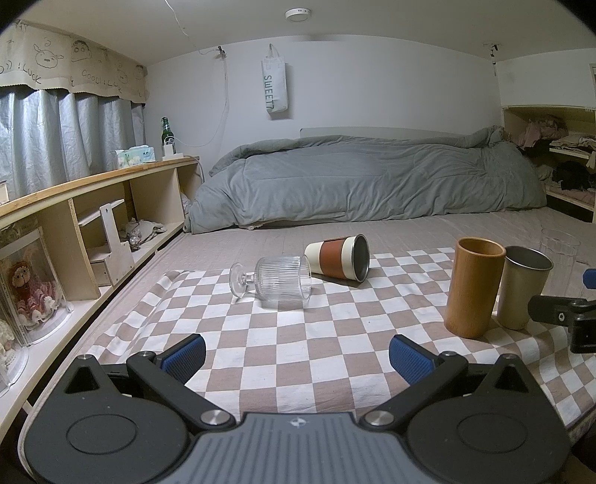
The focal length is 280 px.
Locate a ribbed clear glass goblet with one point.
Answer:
(278,279)

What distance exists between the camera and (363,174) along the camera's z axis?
113.1 centimetres

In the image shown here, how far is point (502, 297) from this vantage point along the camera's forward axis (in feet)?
1.03

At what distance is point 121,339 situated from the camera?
1.359 feet

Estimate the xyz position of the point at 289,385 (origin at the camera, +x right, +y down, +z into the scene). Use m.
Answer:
(-0.009, 0.125, 0.286)

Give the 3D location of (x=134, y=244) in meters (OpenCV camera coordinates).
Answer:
(-0.551, -0.091, 0.821)

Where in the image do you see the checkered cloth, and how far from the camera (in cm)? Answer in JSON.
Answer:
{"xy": [316, 334], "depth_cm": 36.4}

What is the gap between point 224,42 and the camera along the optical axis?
1068mm

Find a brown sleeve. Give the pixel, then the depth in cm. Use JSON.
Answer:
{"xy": [337, 257], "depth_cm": 46.6}

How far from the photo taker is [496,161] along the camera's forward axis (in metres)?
1.21

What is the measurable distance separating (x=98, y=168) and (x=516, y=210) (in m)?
2.02

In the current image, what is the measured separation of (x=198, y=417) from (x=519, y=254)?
0.44m

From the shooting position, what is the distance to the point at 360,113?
4.293ft

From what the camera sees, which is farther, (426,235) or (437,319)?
(426,235)

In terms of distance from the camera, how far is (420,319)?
0.36 meters

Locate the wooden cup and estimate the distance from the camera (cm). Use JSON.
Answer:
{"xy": [473, 286], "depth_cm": 28.7}

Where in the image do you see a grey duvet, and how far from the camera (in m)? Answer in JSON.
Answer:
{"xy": [373, 179], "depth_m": 1.120}

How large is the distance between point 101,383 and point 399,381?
0.28m

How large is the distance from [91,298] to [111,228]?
0.19 meters

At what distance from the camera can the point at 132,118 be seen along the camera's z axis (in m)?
1.13

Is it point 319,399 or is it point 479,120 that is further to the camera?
point 479,120

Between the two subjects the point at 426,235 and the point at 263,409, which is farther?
the point at 426,235
